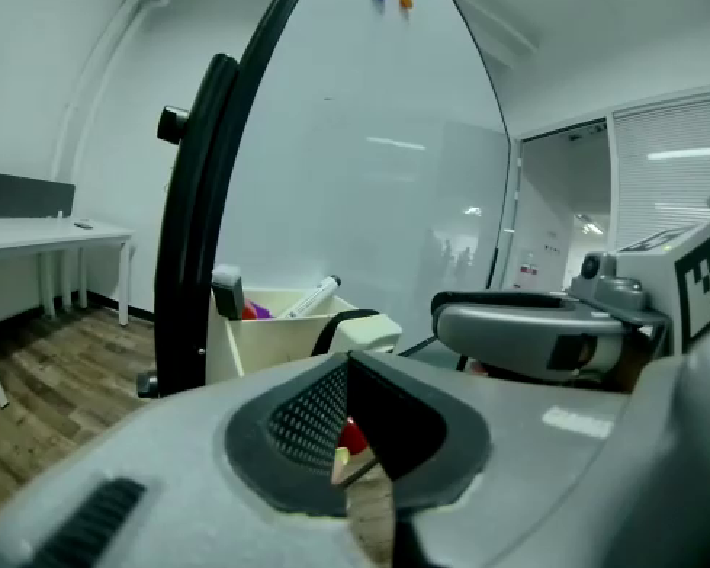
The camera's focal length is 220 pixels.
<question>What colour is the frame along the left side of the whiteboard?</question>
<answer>Black</answer>
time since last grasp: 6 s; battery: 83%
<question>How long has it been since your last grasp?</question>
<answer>6 seconds</answer>
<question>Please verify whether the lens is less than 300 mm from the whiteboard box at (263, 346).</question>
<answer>Yes.</answer>
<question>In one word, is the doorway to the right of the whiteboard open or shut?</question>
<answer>Open</answer>
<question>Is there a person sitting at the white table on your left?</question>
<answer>No, nobody is sitting at the table.</answer>
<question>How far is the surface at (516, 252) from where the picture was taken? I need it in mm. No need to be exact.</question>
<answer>I'd say 2073 mm.</answer>
